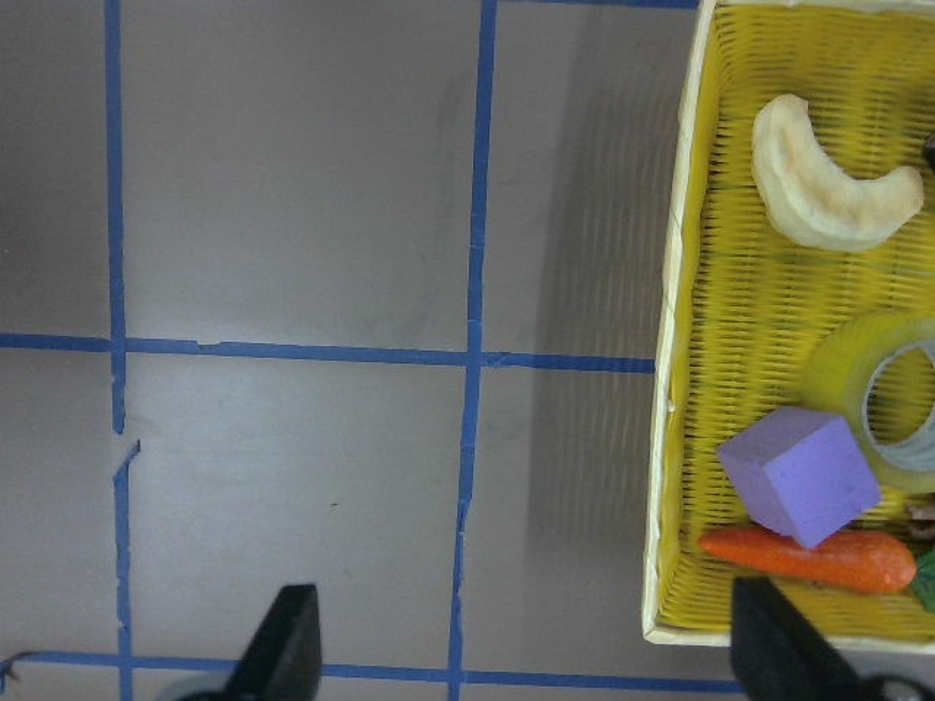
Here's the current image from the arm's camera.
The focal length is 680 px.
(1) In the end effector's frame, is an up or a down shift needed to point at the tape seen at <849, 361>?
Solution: up
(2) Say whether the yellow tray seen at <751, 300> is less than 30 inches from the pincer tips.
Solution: yes
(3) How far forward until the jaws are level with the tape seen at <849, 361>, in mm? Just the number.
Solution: 270
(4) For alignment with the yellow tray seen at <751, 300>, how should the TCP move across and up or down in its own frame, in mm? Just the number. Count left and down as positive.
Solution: -173, -62
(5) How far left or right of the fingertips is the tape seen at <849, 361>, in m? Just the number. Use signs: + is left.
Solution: -0.223
